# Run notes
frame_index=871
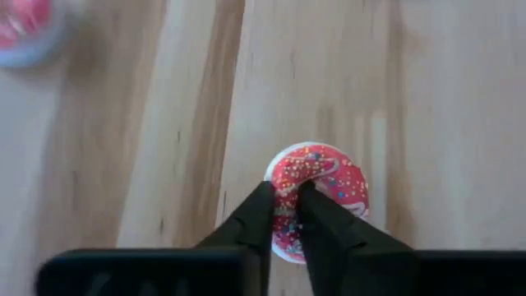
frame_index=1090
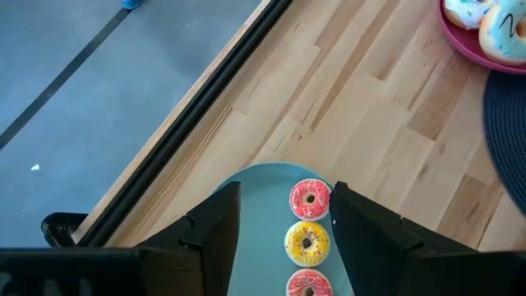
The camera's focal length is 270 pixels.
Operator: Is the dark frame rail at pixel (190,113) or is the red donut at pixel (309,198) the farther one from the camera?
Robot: dark frame rail
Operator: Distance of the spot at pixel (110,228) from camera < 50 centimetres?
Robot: Yes
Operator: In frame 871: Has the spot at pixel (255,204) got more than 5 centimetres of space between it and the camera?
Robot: Yes
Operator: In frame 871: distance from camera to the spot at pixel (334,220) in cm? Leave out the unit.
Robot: 7.2
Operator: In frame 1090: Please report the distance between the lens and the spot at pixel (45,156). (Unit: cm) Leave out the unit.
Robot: 135.3
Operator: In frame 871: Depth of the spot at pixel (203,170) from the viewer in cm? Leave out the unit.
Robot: 13.3
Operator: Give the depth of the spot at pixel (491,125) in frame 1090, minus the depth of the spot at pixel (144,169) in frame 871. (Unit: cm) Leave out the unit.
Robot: 19.5
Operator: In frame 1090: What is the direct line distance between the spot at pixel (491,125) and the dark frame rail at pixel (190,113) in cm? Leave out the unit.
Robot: 38.1
